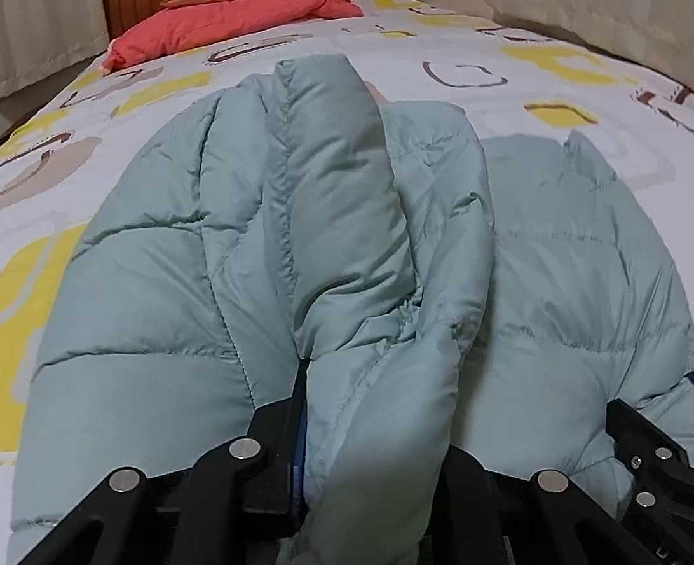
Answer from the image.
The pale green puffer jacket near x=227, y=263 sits 137 mm from the camera.
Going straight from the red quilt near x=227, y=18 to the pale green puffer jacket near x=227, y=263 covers 1276 mm.
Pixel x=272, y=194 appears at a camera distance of 129 mm.
